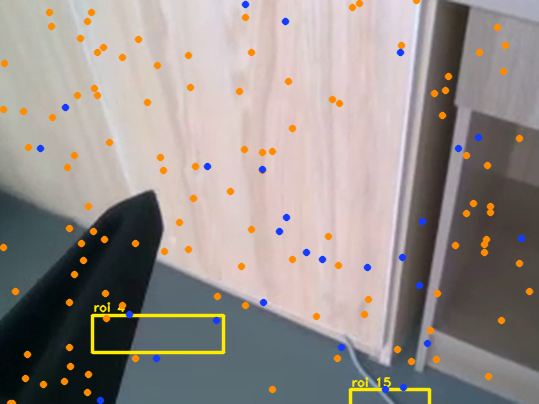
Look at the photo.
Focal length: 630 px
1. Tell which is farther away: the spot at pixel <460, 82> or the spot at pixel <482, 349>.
The spot at pixel <482, 349>.
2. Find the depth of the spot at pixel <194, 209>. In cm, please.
95.9 cm.
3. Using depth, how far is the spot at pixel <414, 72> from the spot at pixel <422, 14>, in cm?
5.9 cm.
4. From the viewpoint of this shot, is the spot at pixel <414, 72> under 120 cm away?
Yep.
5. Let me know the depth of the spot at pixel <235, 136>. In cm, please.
80.6 cm.
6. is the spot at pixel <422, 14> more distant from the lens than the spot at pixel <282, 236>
Nope.
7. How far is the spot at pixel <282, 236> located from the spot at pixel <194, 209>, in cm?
14.8 cm.
